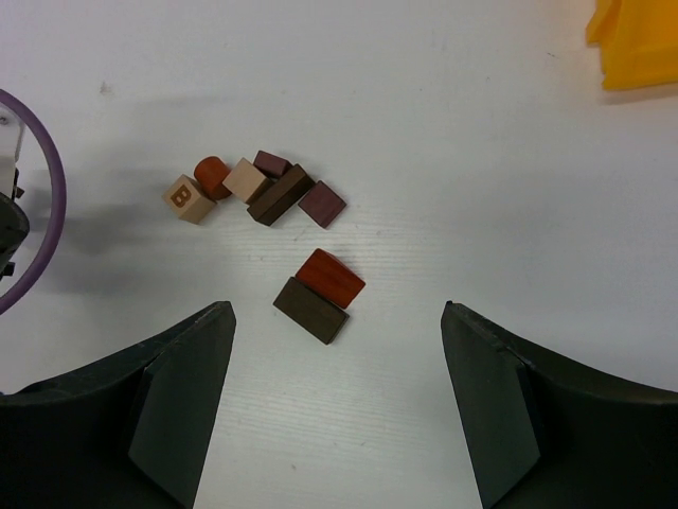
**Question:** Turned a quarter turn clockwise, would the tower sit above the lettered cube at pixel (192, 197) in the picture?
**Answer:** no

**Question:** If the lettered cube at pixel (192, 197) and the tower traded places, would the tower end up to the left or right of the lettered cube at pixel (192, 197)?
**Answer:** left

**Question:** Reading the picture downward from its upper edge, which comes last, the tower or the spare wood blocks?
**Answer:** the tower

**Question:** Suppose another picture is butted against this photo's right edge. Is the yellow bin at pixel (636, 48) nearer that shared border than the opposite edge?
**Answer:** yes

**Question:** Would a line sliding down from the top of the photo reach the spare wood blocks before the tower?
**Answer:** yes

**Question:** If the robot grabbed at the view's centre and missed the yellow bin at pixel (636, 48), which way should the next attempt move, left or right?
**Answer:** right

